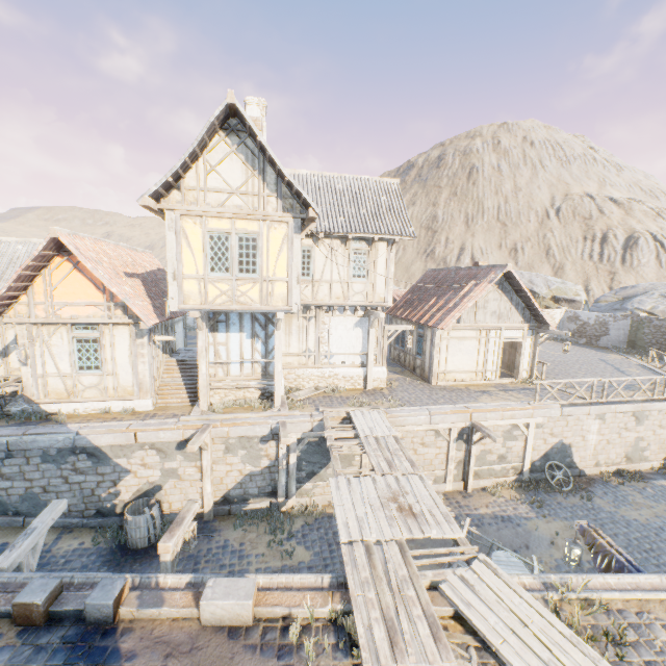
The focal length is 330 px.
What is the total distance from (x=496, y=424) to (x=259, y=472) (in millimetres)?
9511

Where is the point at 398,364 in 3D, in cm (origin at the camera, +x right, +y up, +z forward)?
(406, -198, 2080)

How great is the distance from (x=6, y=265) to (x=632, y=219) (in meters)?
79.1

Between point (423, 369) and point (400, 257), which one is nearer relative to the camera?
point (423, 369)

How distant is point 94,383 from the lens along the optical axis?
1215 cm

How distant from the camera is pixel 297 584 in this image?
5539 mm

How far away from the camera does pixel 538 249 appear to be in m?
57.1

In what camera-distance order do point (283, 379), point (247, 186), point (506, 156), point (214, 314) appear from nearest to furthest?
point (247, 186)
point (214, 314)
point (283, 379)
point (506, 156)

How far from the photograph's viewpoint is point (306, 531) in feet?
36.7

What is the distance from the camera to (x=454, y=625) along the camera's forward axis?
4.96 meters

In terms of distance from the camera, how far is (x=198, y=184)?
10023 millimetres

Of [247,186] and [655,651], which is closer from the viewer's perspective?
[655,651]

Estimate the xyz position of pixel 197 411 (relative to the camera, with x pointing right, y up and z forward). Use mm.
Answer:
(-4871, -2818, 11945)

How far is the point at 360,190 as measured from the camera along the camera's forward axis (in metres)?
15.5

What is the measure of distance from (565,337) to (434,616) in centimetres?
3493

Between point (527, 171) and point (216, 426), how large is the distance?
8729 cm

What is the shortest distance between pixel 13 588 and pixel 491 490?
14539 millimetres

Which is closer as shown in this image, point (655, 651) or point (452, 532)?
point (655, 651)

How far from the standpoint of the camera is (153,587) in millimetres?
5414

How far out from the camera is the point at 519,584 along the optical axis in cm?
567

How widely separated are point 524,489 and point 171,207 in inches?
664

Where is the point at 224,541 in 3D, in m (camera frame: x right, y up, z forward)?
(-3.47, -6.66, 10.62)

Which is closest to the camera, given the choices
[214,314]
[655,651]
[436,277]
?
[655,651]
